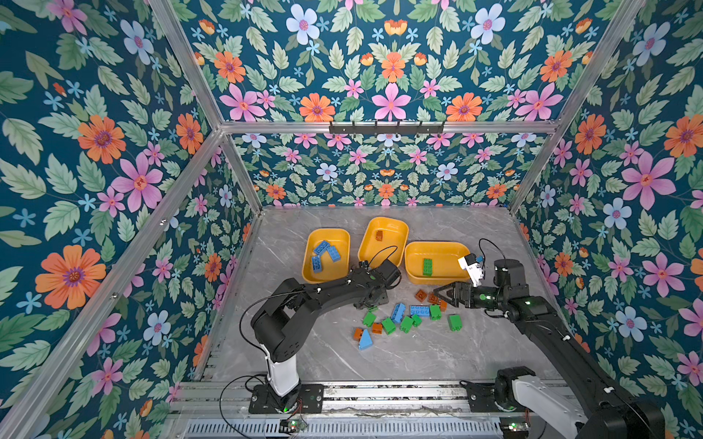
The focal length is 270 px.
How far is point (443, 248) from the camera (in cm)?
105.5
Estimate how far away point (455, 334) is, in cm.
87.2
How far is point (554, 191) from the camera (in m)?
0.996
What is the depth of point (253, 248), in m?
1.105
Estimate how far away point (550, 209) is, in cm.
102.7
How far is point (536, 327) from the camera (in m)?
0.540
